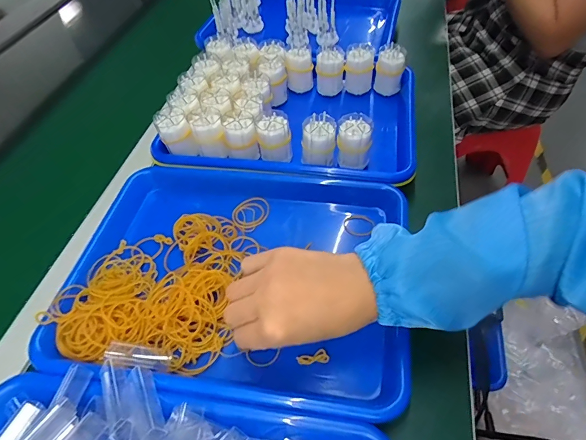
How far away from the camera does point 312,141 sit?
43.3 cm

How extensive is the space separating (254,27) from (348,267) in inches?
21.55

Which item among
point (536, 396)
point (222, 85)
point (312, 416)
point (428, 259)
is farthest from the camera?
point (536, 396)

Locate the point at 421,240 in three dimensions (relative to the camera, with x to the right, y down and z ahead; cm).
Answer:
(9.1, 1.4, 26.7)

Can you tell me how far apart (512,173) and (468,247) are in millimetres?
1116

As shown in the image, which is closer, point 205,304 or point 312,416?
point 312,416

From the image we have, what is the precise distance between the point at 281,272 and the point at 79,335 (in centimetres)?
19.9

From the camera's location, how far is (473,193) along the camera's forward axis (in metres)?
1.42

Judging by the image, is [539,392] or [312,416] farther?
[539,392]

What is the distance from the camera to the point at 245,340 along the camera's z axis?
30.2cm

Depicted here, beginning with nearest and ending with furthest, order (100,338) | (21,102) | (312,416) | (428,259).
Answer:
1. (428,259)
2. (312,416)
3. (100,338)
4. (21,102)

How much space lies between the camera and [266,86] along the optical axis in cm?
49.5

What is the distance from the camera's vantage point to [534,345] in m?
0.83

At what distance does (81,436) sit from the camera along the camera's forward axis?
0.28m

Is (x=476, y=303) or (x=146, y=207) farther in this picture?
(x=146, y=207)

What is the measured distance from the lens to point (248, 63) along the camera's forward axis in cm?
53.4

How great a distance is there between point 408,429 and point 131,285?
0.965ft

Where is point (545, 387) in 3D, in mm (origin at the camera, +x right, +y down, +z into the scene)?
(538, 356, 790)

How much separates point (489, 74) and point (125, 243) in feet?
2.64

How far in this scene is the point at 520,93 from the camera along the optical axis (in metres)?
0.81

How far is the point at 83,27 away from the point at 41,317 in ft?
8.14

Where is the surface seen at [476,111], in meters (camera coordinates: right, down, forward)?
(0.412, -0.243, 0.837)

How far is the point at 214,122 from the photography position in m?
0.46
